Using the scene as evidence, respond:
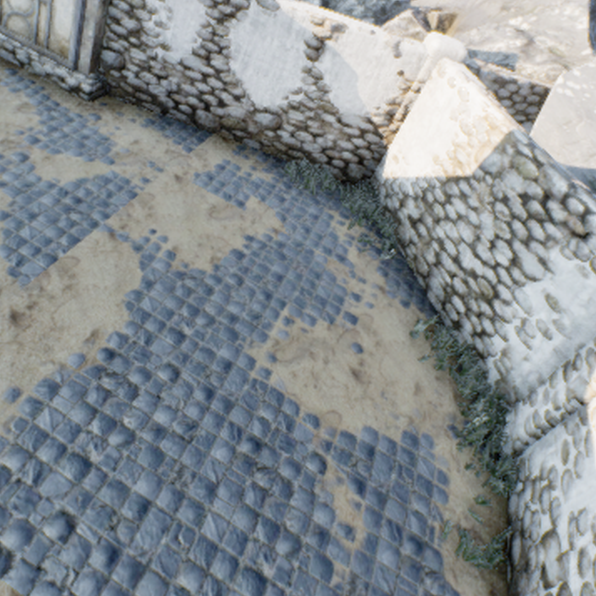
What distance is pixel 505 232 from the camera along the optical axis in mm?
8154

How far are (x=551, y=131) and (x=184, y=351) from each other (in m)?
7.08

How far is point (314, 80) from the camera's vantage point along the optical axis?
9.69 m

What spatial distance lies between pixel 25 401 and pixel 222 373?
230cm

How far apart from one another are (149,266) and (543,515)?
5549mm

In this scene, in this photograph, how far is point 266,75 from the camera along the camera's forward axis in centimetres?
968

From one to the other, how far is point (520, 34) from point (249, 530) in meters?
12.4

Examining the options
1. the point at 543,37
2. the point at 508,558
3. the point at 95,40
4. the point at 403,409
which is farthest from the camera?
the point at 543,37

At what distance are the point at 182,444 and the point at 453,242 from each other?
545 centimetres

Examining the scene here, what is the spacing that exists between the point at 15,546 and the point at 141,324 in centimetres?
275

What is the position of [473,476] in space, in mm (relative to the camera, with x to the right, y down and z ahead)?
(2113, 2146, 7358)

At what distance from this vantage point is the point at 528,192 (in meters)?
7.80

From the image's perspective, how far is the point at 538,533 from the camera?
6472 mm

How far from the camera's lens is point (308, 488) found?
6.29 meters

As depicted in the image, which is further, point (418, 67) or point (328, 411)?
point (418, 67)

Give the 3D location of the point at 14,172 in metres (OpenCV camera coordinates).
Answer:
(-4.40, -1.92, 7.62)

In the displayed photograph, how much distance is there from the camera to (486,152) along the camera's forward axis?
842cm

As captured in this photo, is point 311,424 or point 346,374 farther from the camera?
point 346,374

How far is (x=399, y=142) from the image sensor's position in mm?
10221

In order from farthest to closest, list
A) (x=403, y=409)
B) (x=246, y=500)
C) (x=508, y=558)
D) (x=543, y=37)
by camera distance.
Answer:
1. (x=543, y=37)
2. (x=403, y=409)
3. (x=508, y=558)
4. (x=246, y=500)

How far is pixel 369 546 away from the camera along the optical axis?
6.17 metres

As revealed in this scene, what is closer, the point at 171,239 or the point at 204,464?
the point at 204,464

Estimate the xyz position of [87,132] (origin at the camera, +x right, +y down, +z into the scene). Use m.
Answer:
(-3.82, -2.99, 8.98)
